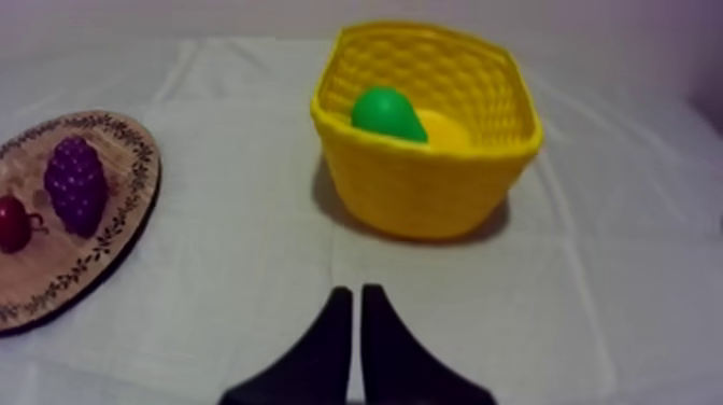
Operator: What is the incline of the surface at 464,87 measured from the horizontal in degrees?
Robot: Around 79 deg.
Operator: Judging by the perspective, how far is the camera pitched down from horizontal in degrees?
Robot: Around 46 deg.
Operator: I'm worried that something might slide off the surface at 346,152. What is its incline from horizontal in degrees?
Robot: Around 78 deg.
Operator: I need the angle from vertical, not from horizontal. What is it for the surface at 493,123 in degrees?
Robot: Around 14 deg.
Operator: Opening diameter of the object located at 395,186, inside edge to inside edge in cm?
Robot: Around 21.4 cm.
